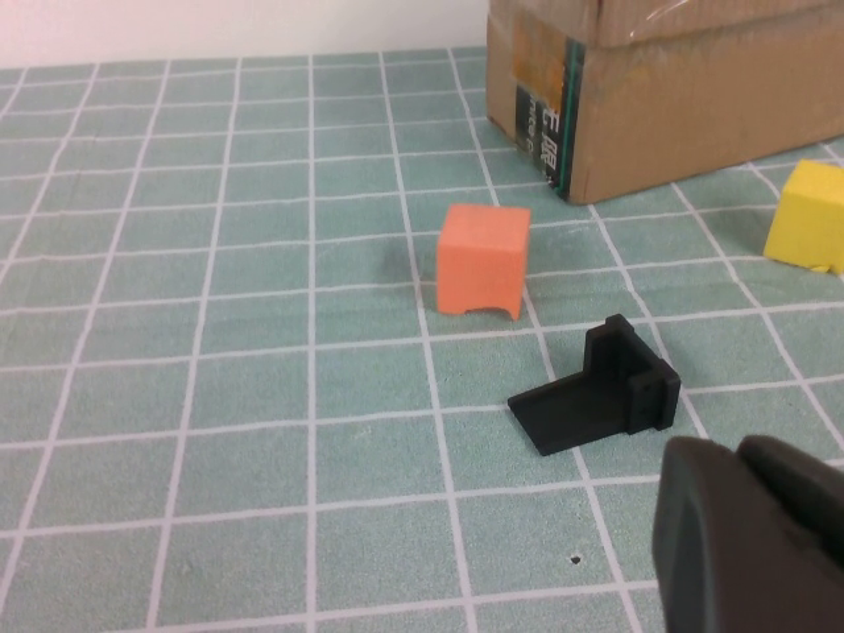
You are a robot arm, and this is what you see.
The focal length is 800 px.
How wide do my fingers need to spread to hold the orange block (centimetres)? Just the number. 3.7
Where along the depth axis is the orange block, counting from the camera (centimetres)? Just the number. 33.0
